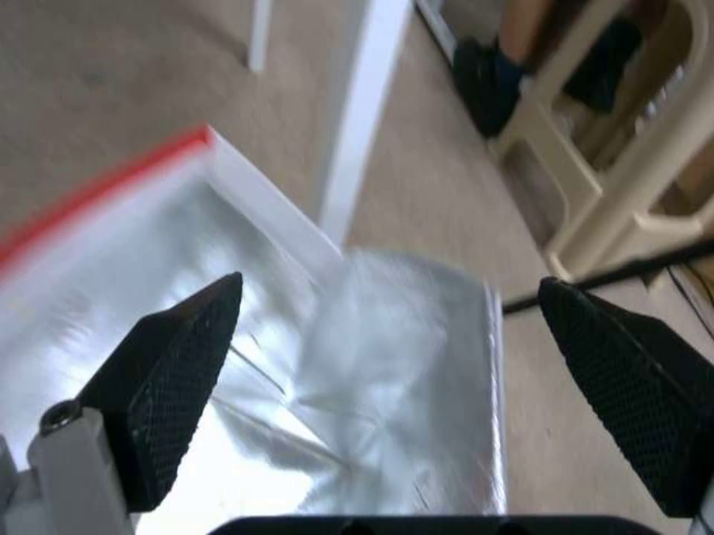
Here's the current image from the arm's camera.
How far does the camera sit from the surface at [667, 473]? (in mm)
About 73 mm
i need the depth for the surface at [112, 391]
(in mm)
About 69 mm
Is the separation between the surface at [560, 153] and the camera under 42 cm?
No
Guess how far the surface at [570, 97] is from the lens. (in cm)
About 81.7 cm
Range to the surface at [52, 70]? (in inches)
About 22.4 in
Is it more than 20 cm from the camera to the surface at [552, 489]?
Yes
